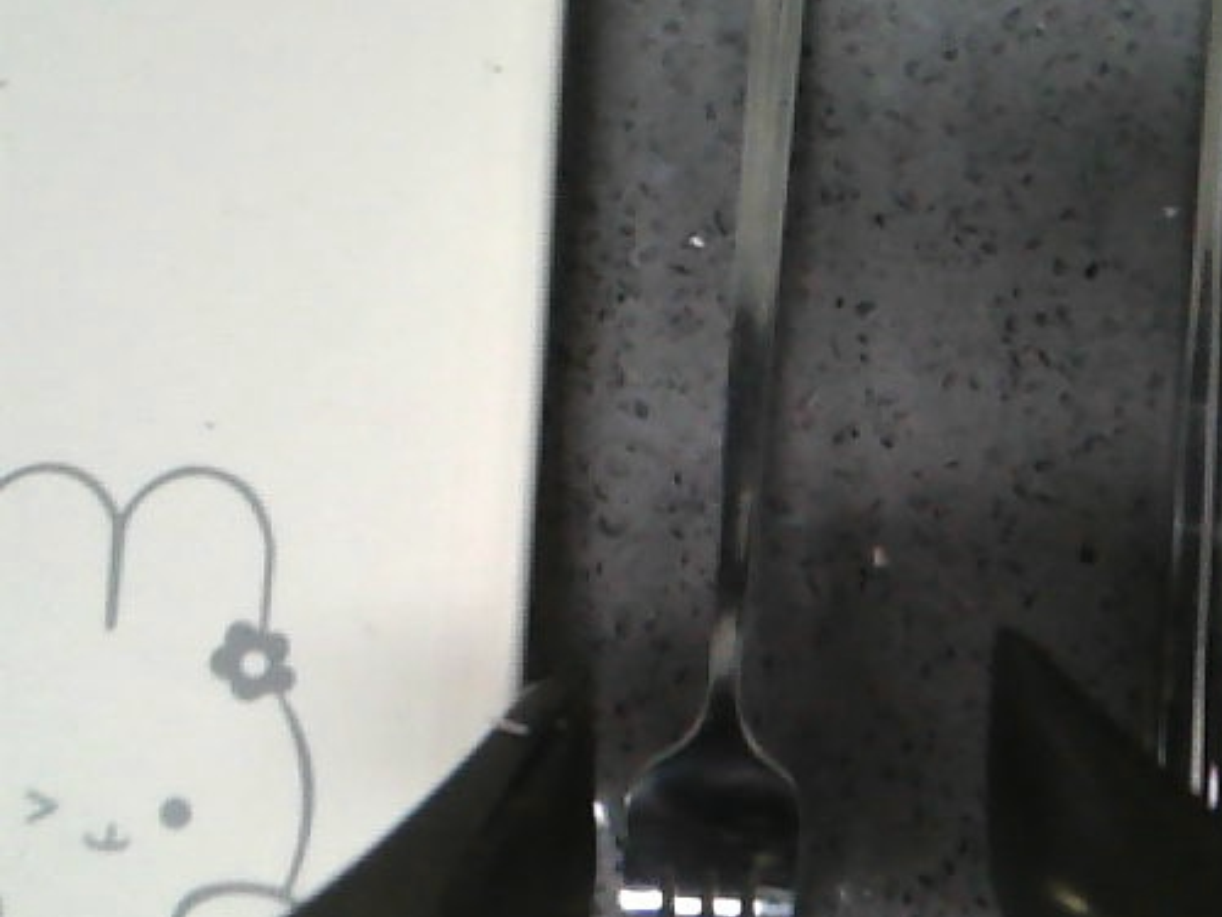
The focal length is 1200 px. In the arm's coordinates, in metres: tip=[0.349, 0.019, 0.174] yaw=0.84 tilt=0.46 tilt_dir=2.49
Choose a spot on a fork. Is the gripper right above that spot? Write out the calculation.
Fork: at (709, 891)
Where the gripper would land: (820, 693)
Gap right in the picture: about -0.016 m
Gap up in the picture: about -0.025 m
Picture right, in the arm's axes = (cos(yaw), sin(yaw)) = (cos(0.84), sin(0.84)) = (0.667, 0.745)
Picture up, in the arm's axes = (-sin(yaw), cos(yaw)) = (-0.745, 0.667)
Move = gap right * picture right + gap up * picture up = -0.016 * (0.667, 0.745) + (-0.025) * (-0.745, 0.667) = (0.008, -0.029) m
Target = tip + move = (0.349, 0.019) + (0.008, -0.029) = (0.357, -0.010) m
Length of the move = sqrt(0.008^2 + (-0.029)^2) = 0.030 m
Lined up (within 0.02 m)? 0.030 >= 0.02, so no
